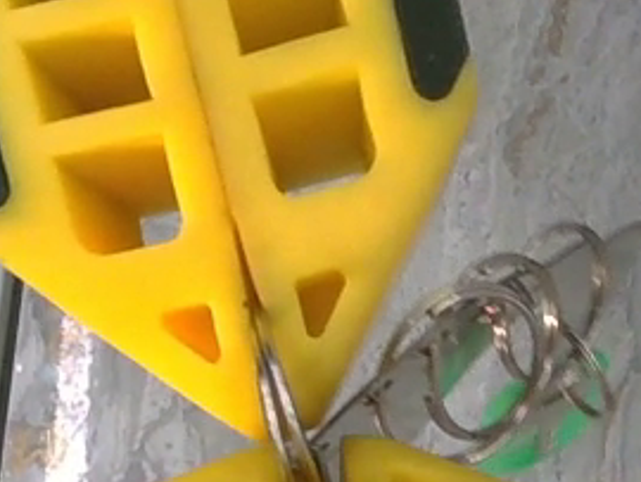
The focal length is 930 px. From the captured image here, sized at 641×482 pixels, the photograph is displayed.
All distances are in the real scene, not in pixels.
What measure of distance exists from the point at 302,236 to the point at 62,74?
2.8 cm

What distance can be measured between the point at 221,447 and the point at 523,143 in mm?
143

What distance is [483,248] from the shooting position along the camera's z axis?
0.304 metres

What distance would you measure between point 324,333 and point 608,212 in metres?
0.236

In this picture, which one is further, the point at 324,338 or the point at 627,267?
the point at 627,267

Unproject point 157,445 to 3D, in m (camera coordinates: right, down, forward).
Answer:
(-0.048, 0.060, 0.282)

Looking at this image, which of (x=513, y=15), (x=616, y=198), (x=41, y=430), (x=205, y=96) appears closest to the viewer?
(x=205, y=96)

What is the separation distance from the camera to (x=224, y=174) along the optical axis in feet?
0.284

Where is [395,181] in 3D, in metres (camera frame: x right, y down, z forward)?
(0.007, -0.006, 0.088)

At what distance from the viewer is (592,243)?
0.295m

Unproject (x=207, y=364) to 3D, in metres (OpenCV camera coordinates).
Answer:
(-0.011, 0.012, 0.091)

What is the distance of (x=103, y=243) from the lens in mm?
94

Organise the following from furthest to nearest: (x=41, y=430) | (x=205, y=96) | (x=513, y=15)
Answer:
1. (x=513, y=15)
2. (x=41, y=430)
3. (x=205, y=96)

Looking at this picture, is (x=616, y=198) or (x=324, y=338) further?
(x=616, y=198)

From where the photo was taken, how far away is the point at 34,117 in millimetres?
85

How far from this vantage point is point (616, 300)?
0.293 m

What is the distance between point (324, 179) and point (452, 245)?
20.5 centimetres

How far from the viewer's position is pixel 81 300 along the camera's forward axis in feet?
0.292

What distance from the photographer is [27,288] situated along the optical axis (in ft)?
1.010

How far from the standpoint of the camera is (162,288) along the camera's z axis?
89 millimetres

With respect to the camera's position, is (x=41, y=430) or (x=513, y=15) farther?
(x=513, y=15)

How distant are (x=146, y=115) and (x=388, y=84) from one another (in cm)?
2.3
